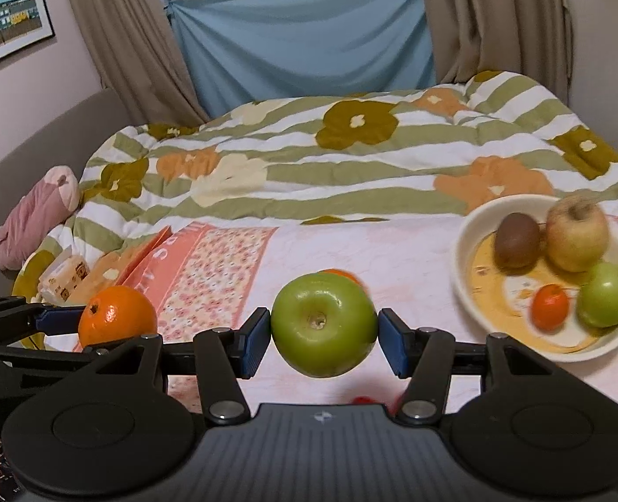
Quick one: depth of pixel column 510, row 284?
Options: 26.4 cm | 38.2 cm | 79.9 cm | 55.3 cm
26.4 cm

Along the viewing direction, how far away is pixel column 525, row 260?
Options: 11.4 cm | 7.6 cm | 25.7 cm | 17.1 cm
25.7 cm

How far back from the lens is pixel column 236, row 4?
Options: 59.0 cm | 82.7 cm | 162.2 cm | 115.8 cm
115.8 cm

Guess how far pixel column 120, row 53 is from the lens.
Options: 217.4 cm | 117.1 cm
117.1 cm

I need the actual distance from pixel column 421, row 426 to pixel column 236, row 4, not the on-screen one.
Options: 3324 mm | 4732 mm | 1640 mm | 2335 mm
1640 mm

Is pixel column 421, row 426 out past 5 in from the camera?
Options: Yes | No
No

